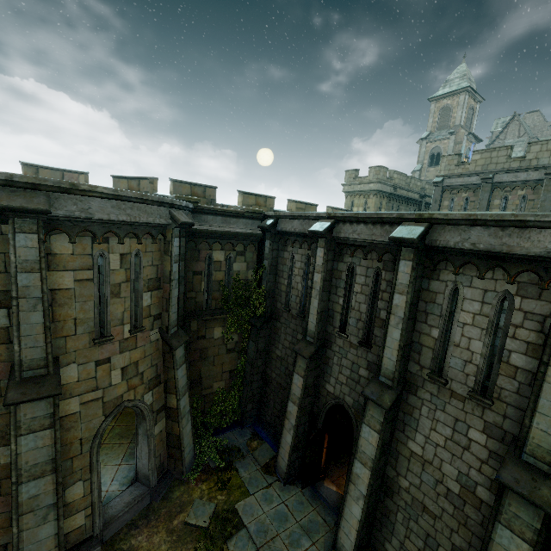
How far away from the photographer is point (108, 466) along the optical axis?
1087cm

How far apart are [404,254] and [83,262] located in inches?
333

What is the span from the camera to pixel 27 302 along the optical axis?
21.0 feet

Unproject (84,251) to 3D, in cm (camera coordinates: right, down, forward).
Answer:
(-499, -62, 720)

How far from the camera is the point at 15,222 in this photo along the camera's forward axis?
19.8 feet

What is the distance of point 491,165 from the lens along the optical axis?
61.1 feet

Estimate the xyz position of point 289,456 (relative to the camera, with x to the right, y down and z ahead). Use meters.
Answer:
(0.54, 6.87, 10.45)

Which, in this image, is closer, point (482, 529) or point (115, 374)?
point (482, 529)

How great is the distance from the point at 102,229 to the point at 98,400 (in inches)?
194

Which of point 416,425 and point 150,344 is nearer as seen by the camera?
point 416,425

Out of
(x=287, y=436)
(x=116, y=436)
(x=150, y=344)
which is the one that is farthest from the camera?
(x=116, y=436)

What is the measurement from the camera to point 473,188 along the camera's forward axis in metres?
19.6

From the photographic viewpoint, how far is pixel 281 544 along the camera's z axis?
8.62 metres

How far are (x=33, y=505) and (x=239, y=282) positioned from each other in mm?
9034

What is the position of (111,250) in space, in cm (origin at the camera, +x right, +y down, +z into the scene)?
(-457, -71, 768)

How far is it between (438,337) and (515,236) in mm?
2916

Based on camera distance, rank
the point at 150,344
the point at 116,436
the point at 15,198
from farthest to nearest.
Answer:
the point at 116,436 > the point at 150,344 > the point at 15,198

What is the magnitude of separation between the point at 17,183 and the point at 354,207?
25222 mm

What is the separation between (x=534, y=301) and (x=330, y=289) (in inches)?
219

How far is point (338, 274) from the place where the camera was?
982cm

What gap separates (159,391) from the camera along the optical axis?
392 inches

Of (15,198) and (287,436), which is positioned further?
(287,436)

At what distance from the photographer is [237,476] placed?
1081 centimetres
